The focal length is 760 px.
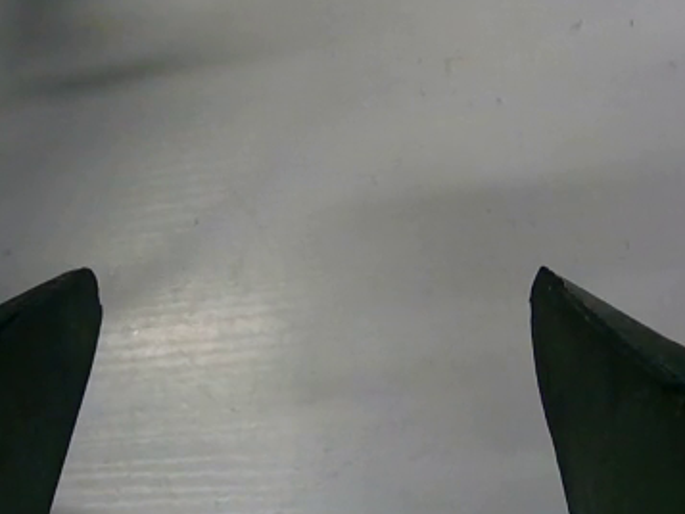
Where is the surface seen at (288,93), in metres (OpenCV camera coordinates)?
(-0.020, -0.062, 0.282)

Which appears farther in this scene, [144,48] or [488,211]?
[144,48]

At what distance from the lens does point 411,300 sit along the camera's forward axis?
0.264 metres

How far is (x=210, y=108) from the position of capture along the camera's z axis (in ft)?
0.931

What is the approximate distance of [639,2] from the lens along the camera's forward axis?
276 millimetres

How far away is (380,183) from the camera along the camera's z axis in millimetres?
273

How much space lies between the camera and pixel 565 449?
0.129 metres

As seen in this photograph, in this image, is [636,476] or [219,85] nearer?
[636,476]

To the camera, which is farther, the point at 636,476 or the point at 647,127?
the point at 647,127

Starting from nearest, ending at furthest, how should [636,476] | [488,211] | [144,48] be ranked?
[636,476]
[488,211]
[144,48]

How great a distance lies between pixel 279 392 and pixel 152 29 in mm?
149

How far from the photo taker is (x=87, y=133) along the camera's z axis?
0.286 m

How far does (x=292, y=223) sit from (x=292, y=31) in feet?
0.250

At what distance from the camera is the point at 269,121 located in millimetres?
281

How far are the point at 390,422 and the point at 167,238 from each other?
4.04 inches

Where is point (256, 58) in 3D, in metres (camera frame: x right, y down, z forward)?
(-0.033, -0.077, 0.286)

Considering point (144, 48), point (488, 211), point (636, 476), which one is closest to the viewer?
point (636, 476)

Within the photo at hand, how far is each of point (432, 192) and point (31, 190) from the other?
0.151 meters

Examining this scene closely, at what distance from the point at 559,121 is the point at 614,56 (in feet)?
0.110

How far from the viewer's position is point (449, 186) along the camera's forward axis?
270mm

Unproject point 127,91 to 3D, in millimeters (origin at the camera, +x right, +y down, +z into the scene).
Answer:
(-83, -64, 288)

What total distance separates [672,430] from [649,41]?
8.86 inches

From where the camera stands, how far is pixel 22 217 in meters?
0.282
